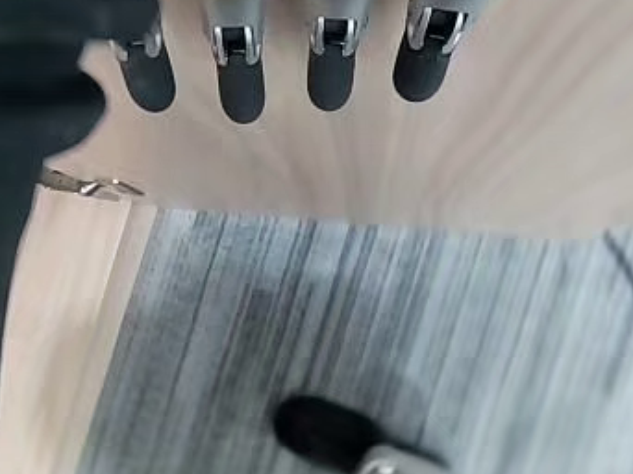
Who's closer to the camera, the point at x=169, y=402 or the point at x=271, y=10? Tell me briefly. The point at x=271, y=10, I think.
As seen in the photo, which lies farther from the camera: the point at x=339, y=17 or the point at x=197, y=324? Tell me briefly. The point at x=197, y=324 lies farther out.
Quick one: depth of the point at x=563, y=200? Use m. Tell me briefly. I'd estimate 0.374 m.
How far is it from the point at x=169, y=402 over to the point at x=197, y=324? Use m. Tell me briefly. I get 0.093 m.
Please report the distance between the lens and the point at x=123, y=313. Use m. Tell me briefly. It's about 0.632 m away.
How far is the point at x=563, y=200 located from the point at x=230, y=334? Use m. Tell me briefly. Estimated: 0.372 m.
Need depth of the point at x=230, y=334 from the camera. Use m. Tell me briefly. 0.631 m, roughly.
